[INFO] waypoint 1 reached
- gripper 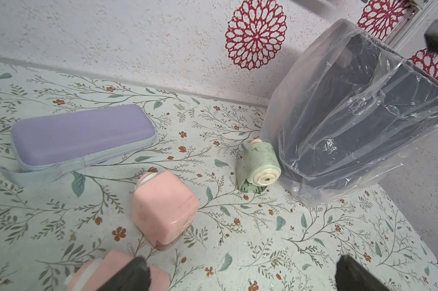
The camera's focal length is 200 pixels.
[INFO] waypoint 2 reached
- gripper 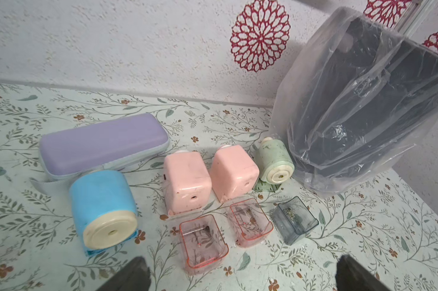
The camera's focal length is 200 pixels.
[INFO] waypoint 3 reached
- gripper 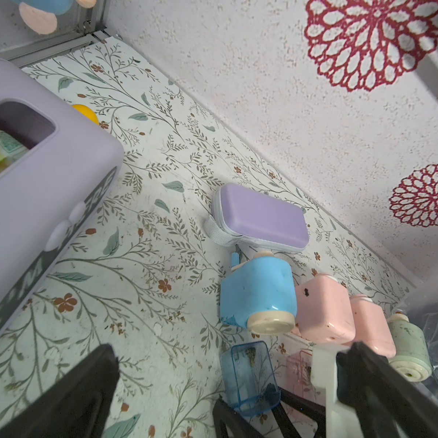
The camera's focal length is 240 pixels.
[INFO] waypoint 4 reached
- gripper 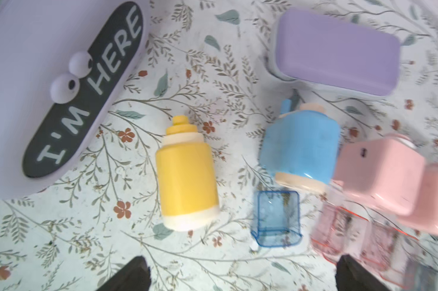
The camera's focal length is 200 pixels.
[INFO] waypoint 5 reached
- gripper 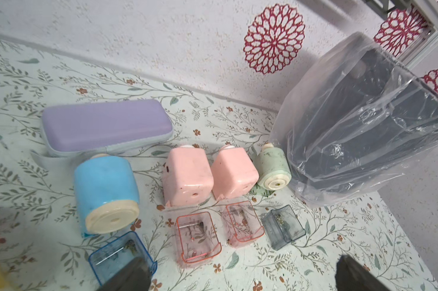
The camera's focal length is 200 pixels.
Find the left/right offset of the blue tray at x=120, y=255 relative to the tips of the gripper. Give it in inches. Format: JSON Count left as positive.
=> {"left_in": 6.0}
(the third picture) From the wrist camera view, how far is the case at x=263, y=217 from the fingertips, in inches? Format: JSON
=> {"estimate_in": 9.8}
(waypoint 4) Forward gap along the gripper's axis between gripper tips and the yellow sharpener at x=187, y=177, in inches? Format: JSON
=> {"estimate_in": 2.5}
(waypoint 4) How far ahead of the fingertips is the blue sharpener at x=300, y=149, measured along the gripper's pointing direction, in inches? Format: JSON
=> {"estimate_in": 3.7}
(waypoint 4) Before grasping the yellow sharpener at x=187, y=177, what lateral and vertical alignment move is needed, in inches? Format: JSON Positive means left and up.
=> {"left_in": 1.8, "up_in": 0.2}
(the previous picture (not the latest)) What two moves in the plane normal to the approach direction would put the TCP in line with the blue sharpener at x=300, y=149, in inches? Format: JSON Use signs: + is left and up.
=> {"left_in": -1.8, "up_in": 0.5}
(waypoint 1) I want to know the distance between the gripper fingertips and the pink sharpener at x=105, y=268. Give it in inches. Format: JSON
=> {"estimate_in": 5.8}
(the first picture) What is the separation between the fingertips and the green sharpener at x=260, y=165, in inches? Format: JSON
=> {"estimate_in": 9.7}
